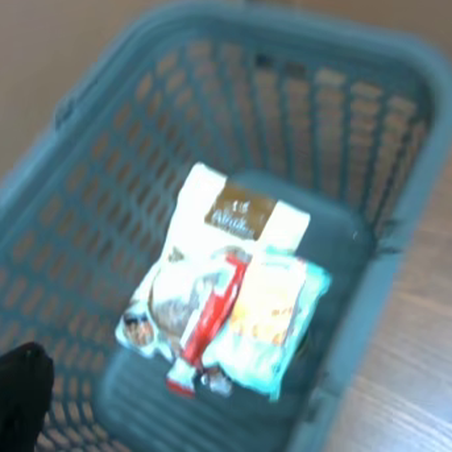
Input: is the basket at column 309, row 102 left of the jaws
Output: no
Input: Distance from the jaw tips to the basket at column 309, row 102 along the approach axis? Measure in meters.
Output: 0.350 m
